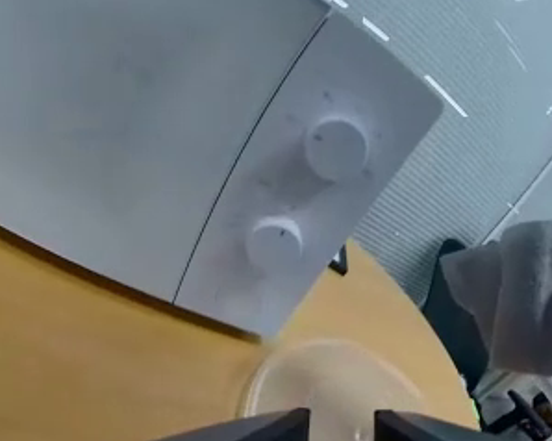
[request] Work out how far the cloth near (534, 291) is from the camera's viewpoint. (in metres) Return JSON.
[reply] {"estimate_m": 0.112}
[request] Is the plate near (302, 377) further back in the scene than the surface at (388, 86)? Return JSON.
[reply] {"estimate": true}
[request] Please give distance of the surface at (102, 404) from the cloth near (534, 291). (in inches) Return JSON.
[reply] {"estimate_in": 10.8}
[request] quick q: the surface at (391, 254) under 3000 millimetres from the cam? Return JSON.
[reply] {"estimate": true}
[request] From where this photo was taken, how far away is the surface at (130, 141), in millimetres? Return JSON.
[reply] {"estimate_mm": 179}
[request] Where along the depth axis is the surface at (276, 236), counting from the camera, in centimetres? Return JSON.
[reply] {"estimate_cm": 18.6}
